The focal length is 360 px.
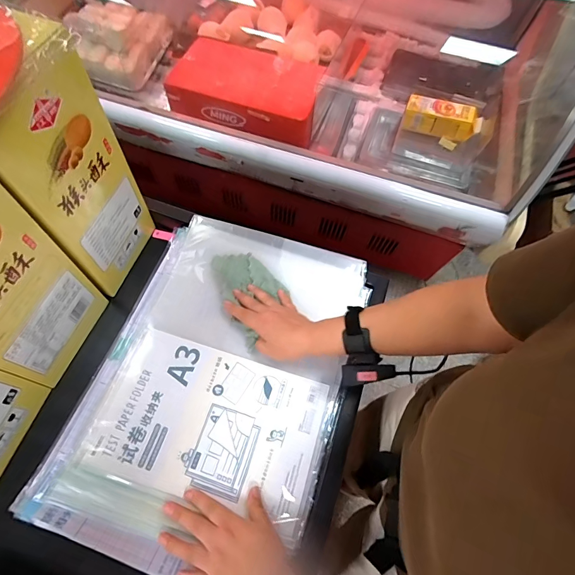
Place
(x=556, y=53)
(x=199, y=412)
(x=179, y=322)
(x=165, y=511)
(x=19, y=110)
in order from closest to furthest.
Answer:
(x=19, y=110)
(x=165, y=511)
(x=199, y=412)
(x=179, y=322)
(x=556, y=53)

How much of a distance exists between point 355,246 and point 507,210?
636mm

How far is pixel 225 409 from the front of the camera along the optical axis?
1.711ft

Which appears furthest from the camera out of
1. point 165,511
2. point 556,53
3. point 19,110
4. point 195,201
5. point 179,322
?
point 195,201

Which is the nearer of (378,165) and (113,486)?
(113,486)

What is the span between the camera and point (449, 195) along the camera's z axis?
950 mm

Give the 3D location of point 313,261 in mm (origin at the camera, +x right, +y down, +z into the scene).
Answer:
(44, -46, 619)

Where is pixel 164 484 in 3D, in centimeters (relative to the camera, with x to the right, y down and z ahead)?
(-16.3, 26.1, 47.3)

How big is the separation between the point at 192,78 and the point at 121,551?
106.0cm

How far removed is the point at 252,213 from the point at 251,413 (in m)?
1.159

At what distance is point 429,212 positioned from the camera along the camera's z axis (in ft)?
3.163

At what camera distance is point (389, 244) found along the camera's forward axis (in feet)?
4.458

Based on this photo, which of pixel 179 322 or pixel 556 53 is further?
pixel 556 53

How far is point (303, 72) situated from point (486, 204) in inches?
24.76

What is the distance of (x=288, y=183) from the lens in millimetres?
1058

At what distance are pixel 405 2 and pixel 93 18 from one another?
1018 mm

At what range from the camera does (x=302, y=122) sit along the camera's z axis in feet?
3.134

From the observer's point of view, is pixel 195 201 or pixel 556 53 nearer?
pixel 556 53

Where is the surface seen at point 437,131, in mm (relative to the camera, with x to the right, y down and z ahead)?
(450, -469, 1068)

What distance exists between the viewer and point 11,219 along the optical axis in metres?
0.385

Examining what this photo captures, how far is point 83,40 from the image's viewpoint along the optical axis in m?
1.057

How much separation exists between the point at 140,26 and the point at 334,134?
0.704 m

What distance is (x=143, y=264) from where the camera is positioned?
666mm
